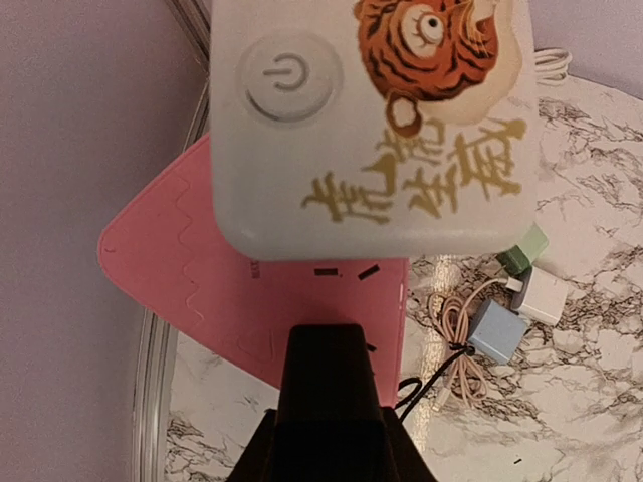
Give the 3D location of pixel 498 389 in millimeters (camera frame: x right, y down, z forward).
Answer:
(155, 128, 264)

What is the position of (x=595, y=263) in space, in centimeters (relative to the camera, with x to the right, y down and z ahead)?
(27.5, 1.6, 27.5)

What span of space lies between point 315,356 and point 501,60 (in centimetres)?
8.8

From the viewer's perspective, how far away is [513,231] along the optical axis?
0.049 m

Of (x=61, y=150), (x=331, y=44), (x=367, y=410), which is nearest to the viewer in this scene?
(x=331, y=44)

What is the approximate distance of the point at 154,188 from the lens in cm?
10.3

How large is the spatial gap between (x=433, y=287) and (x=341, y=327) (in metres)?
0.203

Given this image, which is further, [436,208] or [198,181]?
[198,181]

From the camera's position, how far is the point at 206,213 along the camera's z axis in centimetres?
10.5

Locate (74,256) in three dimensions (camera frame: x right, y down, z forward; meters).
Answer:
(-0.239, 0.008, 0.259)

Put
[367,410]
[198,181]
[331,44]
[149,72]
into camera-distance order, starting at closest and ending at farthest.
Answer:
[331,44]
[367,410]
[198,181]
[149,72]

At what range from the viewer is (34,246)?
0.695ft

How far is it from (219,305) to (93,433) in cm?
32.4

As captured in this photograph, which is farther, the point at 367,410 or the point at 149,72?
the point at 149,72

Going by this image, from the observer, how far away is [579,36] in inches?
10.99

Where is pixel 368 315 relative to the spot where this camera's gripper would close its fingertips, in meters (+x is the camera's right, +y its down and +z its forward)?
(0.013, -0.030, 0.023)

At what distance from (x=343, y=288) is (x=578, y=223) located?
312 millimetres

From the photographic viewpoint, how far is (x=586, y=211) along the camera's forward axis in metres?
0.288

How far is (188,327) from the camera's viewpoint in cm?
11.4

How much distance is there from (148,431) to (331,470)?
0.341 metres

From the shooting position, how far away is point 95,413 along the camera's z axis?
0.278 metres

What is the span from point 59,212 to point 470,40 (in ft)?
1.069

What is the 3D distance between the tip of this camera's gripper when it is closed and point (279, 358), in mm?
33

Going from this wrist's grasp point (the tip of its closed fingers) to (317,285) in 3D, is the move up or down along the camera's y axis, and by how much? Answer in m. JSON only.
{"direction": "up", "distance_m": 0.041}

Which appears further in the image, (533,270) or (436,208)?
(533,270)

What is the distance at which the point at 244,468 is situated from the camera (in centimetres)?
6.2

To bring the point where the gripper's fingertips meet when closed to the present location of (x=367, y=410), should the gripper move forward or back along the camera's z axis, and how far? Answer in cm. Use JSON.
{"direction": "back", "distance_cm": 1.8}
